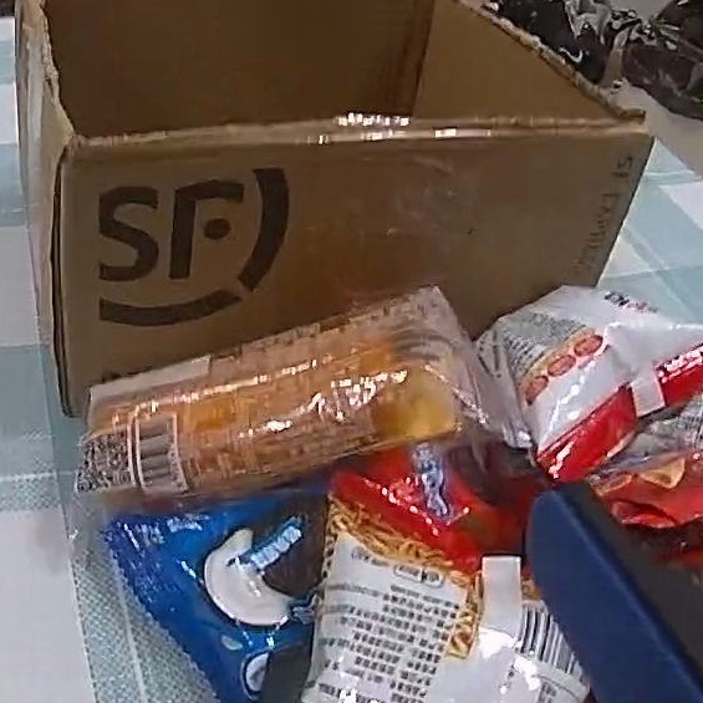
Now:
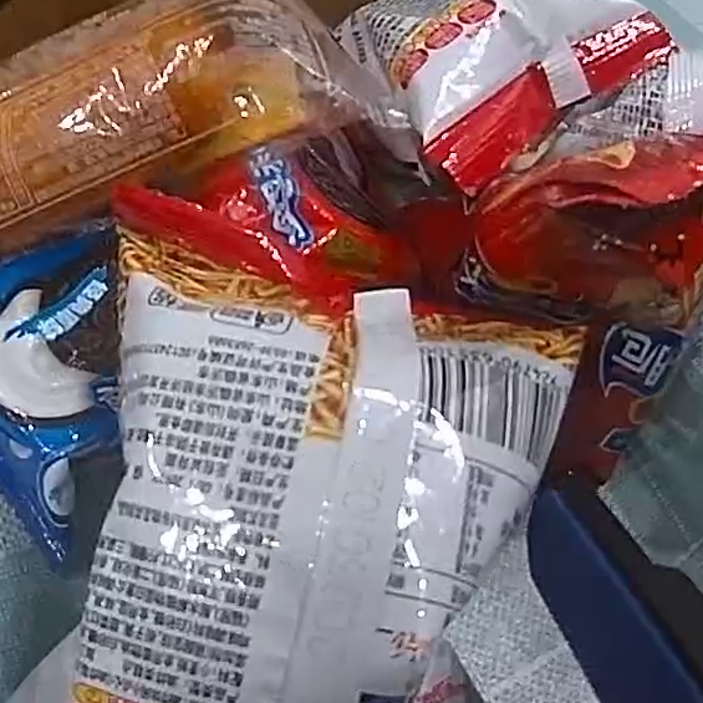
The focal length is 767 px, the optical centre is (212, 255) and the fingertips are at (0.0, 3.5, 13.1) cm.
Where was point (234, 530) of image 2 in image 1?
out of view
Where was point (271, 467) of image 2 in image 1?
[421, 671]
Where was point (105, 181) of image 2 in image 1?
[316, 464]
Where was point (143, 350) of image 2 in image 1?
[346, 588]
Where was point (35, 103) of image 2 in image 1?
[267, 396]
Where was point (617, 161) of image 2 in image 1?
[668, 480]
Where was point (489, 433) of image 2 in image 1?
[559, 662]
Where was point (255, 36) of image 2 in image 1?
[434, 375]
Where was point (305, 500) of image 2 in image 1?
[440, 694]
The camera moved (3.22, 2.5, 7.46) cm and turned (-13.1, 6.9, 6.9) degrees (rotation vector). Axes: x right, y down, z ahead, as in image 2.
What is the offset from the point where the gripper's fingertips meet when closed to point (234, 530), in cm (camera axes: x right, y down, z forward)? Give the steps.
Same point in image 1: out of view, so can't triangulate
Depth by eye ~ 11.7 cm
Right of the camera ~ 0.4 cm
Down from the camera ~ 4.4 cm
From the fingertips = (right, down, depth) - fingertips = (0.4, 4.4, 11.7) - (0.0, 3.5, 13.1) = (0.4, 0.9, -1.4) cm
Is that point where the fingertips would close? yes
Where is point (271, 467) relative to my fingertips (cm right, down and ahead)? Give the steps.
Same point in image 1: (421, 671)
Lens distortion: too large to triangulate
Depth by eye ~ 12.1 cm
Right of the camera = (x - centre x) * depth / focal length = (271 - 212) * 12.1 / 767 = 0.9 cm
Down from the camera = (y - centre y) * depth / focal length = (467 - 255) * 12.1 / 767 = 3.3 cm
From the fingertips = (right, down, depth) - fingertips = (0.9, 3.3, 12.1) - (0.0, 3.5, 13.1) = (0.9, -0.2, -1.0) cm
Is that point where the fingertips would close? yes
